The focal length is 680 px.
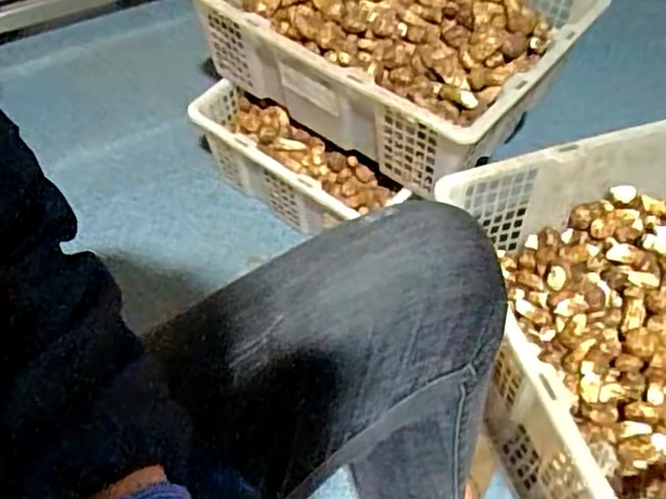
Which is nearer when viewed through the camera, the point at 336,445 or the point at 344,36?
the point at 336,445

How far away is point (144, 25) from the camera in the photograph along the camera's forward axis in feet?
4.59

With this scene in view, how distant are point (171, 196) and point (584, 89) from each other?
858 mm

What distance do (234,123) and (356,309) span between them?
70.4cm

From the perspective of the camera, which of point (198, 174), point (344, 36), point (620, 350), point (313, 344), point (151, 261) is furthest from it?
point (198, 174)

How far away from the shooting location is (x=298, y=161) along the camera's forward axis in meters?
1.01

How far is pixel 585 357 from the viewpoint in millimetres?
705

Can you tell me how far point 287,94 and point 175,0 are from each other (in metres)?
0.56

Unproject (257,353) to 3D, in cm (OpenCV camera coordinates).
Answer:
(-4.9, 6.8, 44.7)

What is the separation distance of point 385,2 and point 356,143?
0.21 metres

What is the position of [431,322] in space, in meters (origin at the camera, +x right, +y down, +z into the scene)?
(0.066, 0.048, 0.460)

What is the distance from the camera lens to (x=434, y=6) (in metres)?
0.96

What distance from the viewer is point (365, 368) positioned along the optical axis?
17.67 inches

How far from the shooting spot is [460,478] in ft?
1.96

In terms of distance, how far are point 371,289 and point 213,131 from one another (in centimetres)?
61.8

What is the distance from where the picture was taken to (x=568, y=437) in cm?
55.9

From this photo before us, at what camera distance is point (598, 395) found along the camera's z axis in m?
0.70

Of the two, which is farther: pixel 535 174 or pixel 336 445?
pixel 535 174

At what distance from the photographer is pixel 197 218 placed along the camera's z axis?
110.0 cm

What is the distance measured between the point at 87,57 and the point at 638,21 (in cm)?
114.6

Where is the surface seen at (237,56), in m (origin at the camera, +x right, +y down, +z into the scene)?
(-0.142, -0.286, 0.986)

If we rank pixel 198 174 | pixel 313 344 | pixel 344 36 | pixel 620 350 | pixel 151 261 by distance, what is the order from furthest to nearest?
pixel 198 174
pixel 151 261
pixel 344 36
pixel 620 350
pixel 313 344

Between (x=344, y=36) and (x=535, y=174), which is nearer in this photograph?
(x=535, y=174)
